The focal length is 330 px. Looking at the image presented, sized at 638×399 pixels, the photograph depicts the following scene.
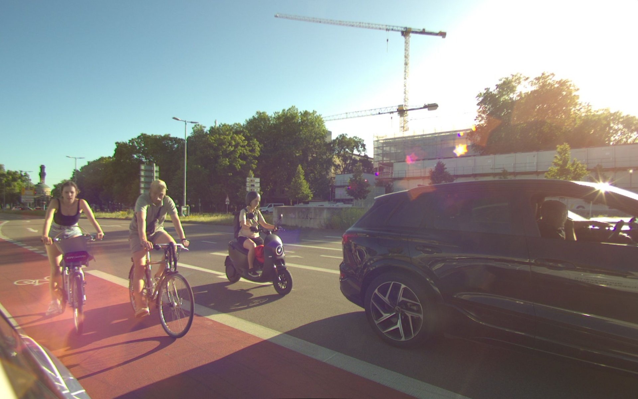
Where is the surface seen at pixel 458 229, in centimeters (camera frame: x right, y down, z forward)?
(137, 29, 314)

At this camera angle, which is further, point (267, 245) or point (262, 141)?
point (262, 141)

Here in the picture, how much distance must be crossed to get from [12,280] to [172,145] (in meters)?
75.8

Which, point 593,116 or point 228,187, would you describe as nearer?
point 593,116

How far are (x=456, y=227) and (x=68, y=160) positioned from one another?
58.7 m

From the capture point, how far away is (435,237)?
3.06 metres

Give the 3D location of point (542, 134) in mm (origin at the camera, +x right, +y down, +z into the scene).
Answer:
(36791, -9979, 53412)

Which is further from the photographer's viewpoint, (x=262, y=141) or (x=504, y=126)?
(x=262, y=141)

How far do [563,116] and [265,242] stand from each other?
54.5 meters

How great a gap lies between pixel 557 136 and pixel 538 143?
10.3 ft

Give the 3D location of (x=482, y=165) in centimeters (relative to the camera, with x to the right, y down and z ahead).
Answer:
(2335, -449, 4590)

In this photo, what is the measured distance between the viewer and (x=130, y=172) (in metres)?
79.0

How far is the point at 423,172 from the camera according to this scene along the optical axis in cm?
5112

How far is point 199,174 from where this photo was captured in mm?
60792

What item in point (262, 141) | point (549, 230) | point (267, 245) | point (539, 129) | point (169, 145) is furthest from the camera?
point (169, 145)

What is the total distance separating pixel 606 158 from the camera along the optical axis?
37.7 meters

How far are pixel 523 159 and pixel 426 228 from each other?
47707mm

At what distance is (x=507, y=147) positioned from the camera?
50919mm

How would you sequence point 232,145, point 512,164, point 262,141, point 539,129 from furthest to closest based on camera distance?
point 262,141 > point 232,145 > point 539,129 > point 512,164

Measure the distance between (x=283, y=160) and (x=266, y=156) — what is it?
4.42m

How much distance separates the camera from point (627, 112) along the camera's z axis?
53.7 metres

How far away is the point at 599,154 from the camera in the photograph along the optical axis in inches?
1506

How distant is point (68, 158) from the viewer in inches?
1891
